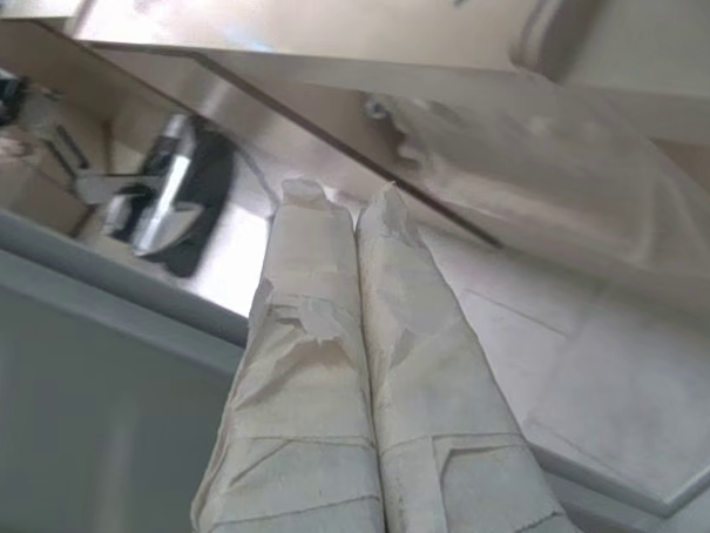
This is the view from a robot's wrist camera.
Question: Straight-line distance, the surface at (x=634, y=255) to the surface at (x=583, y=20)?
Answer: 56.3 centimeters

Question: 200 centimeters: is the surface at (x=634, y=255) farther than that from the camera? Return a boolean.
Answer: false

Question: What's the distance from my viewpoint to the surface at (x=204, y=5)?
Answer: 129.1 centimeters

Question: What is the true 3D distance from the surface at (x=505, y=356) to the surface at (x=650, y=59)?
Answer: 125.9 centimeters

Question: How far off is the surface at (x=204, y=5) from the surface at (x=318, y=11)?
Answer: 44.3 centimeters

